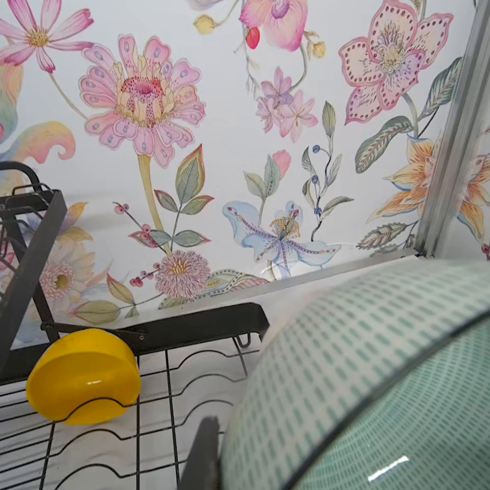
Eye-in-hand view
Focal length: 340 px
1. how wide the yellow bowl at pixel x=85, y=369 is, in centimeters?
approx. 11.1 centimeters
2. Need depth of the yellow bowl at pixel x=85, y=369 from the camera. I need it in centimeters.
approx. 36.8 centimeters
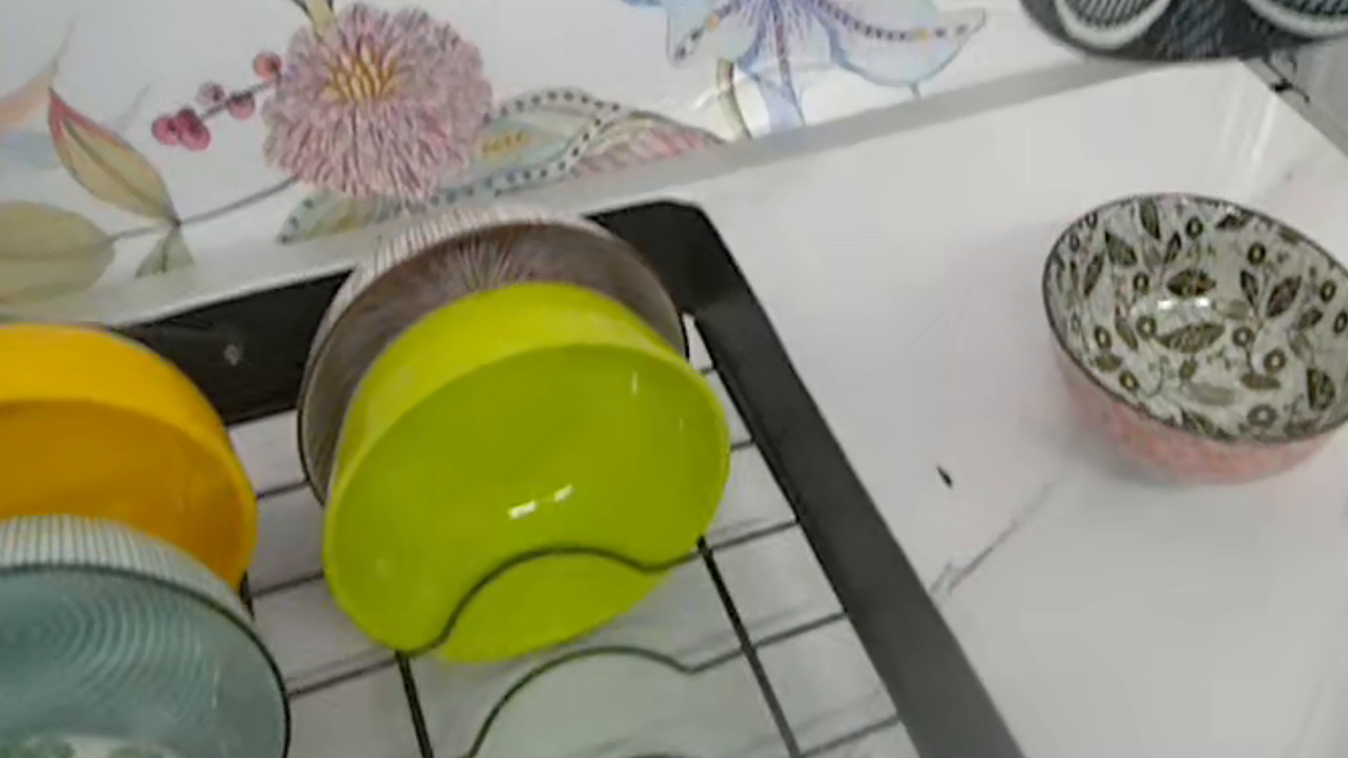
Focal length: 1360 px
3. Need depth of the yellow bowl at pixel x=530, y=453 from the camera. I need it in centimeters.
approx. 40.5 centimeters
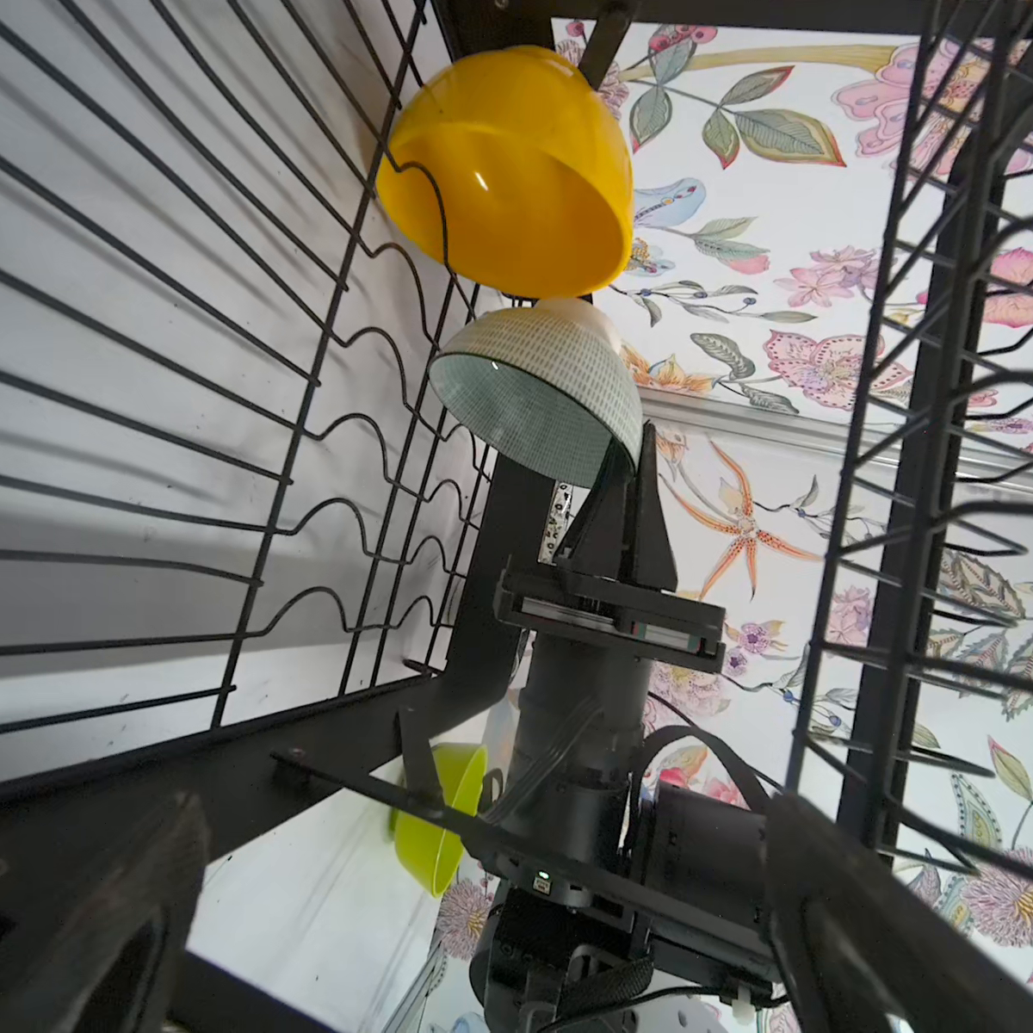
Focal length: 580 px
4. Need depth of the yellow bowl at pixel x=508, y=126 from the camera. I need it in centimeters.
approx. 20.4 centimeters
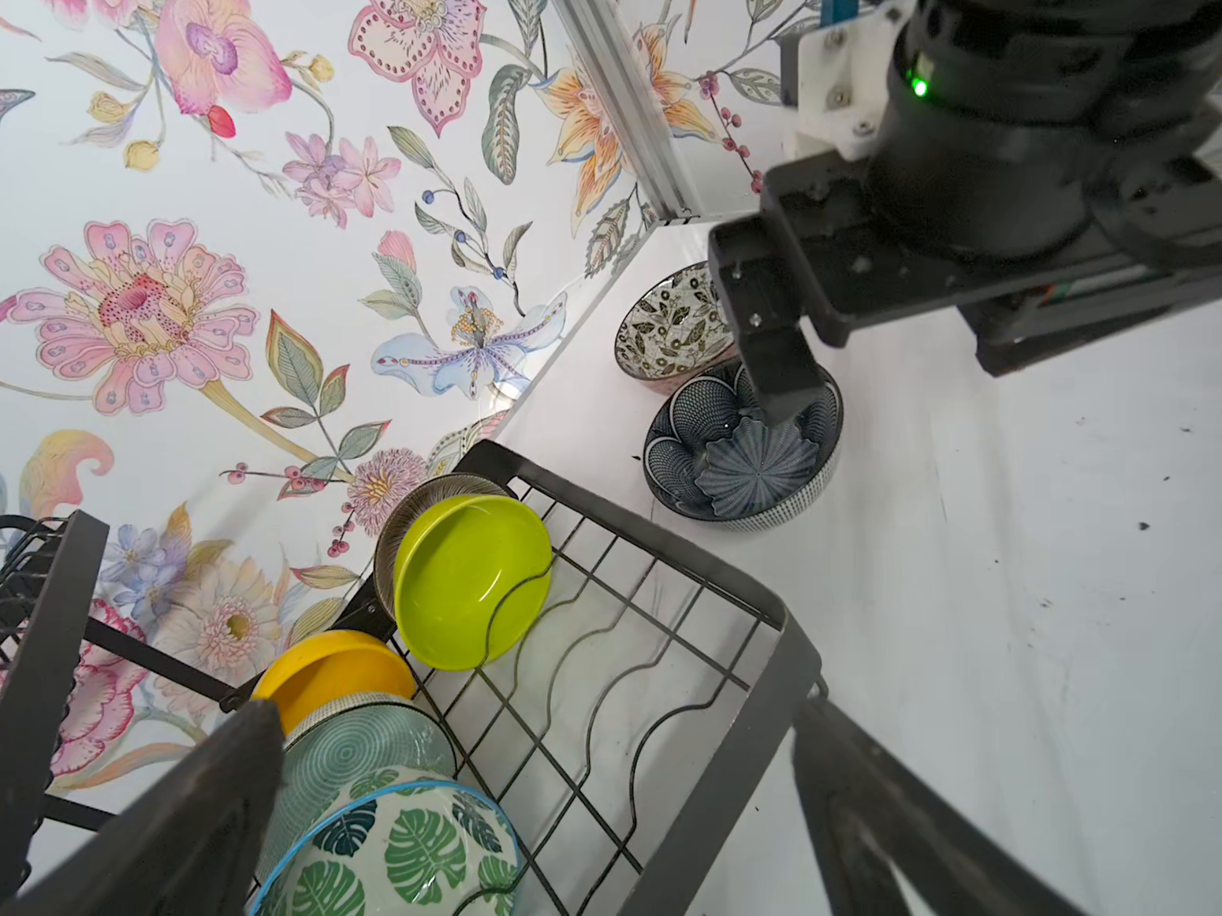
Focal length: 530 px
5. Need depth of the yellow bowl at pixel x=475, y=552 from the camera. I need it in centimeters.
approx. 37.7 centimeters
